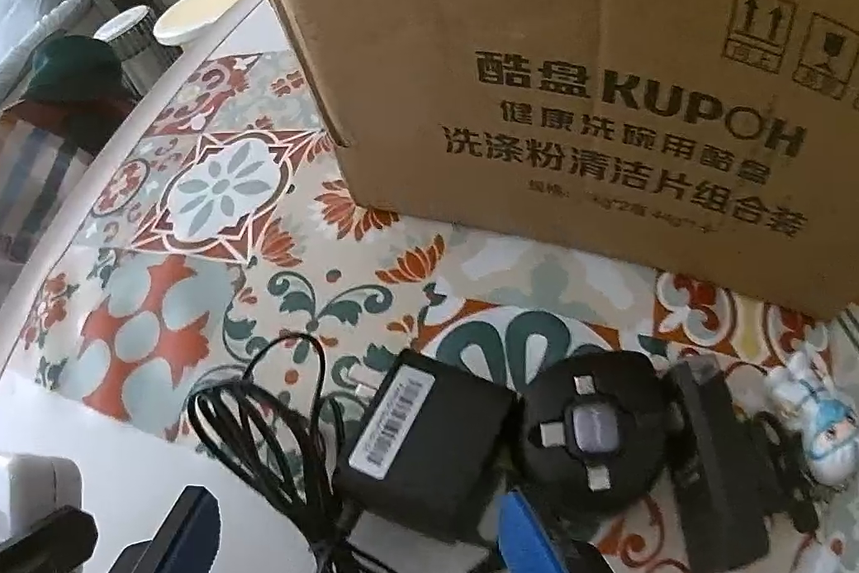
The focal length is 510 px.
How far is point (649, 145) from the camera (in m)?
0.13
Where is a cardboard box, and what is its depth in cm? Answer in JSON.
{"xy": [614, 101], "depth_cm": 12.2}
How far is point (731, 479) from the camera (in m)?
0.12
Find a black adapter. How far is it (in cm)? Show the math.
Pixel: (424, 456)
Edges: (401, 525), (453, 366)
Size in pixels = √((453 - 401)² + (525 - 366)²) = 167 px
Real size ≈ 5.3 cm
Depth = focal length · real size / size in pixels = 510 · 5.3 / 167 = 16.2 cm
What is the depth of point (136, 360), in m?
0.23
